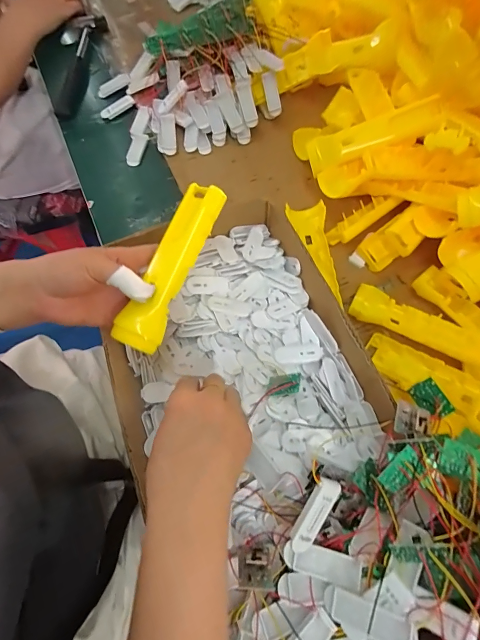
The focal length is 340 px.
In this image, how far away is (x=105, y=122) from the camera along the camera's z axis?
21.56 inches

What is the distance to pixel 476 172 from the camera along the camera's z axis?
424mm

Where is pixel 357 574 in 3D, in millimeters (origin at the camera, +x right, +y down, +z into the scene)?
(89, 194, 260)

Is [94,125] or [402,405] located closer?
[402,405]

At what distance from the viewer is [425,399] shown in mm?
320

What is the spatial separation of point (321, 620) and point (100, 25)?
90.1 centimetres

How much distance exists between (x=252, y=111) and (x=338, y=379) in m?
0.41

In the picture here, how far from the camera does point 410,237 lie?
1.391 ft

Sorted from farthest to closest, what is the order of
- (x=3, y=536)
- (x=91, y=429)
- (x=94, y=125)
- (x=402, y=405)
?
(x=94, y=125) → (x=91, y=429) → (x=402, y=405) → (x=3, y=536)

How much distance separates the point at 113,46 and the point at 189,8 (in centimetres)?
17.0

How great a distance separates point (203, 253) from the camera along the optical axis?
401mm

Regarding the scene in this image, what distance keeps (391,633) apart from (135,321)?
29.4 cm

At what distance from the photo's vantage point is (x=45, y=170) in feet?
2.42

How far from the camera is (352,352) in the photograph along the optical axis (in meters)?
0.32

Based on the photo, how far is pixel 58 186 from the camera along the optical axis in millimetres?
778

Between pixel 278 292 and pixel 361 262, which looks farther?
pixel 361 262

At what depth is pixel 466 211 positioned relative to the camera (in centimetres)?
37.6

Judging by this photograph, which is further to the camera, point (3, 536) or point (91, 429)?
point (91, 429)

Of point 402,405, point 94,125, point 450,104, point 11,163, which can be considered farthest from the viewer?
point 11,163

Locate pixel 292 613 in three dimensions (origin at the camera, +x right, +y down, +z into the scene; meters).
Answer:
(0.040, 0.220, 0.255)

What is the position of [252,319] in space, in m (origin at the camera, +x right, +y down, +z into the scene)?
(0.014, -0.001, 0.373)

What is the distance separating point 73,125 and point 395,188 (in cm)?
49.9

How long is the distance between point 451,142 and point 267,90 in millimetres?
291
